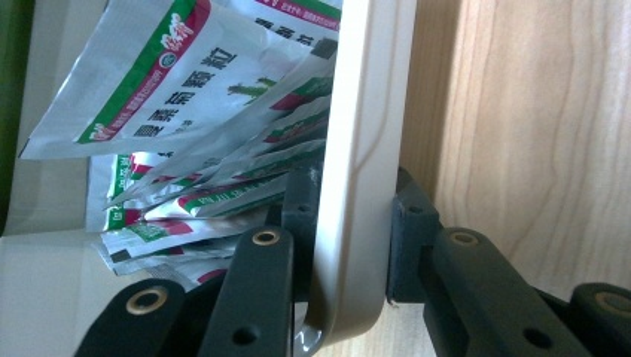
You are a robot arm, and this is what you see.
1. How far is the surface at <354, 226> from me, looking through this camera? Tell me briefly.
The depth of the surface at <354, 226> is 7.7 cm.
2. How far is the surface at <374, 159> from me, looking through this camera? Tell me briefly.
The depth of the surface at <374, 159> is 7.9 cm.
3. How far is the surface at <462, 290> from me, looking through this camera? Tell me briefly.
The depth of the surface at <462, 290> is 5.8 cm.
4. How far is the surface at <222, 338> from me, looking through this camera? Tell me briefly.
The depth of the surface at <222, 338> is 4.8 cm.
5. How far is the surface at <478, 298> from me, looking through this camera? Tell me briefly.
The depth of the surface at <478, 298> is 5.4 cm.
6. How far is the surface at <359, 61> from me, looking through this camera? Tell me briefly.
The depth of the surface at <359, 61> is 7.6 cm.
